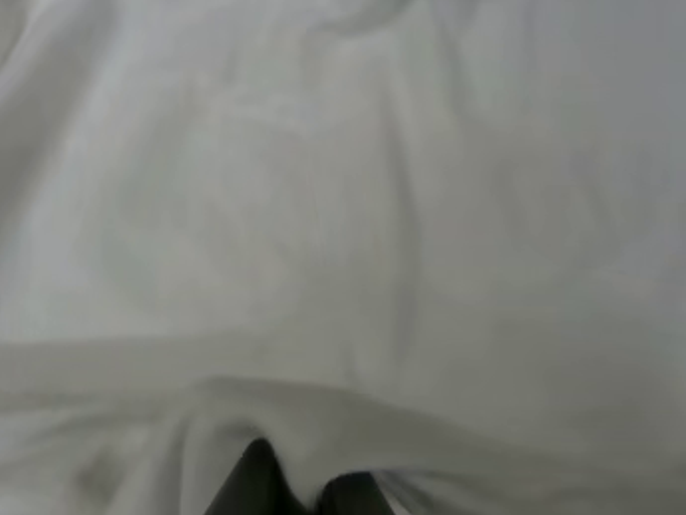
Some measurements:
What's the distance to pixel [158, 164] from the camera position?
6.9in
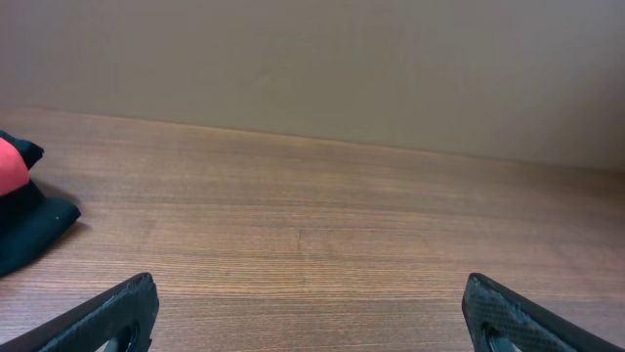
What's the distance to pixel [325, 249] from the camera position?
14.2in
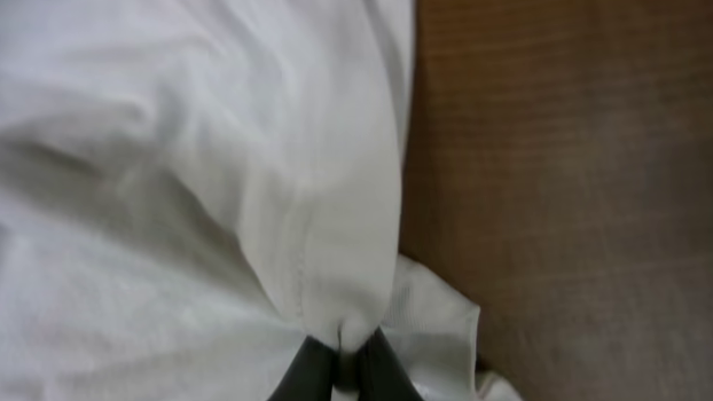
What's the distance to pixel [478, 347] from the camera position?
3.8in
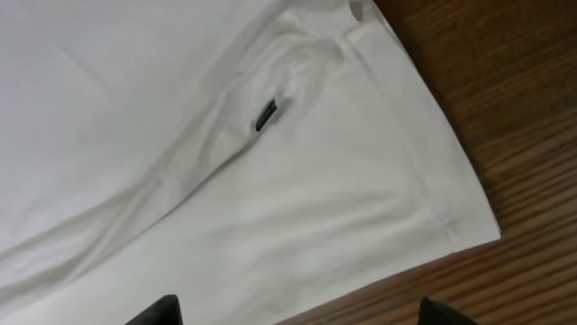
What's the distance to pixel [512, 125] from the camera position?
7.5in
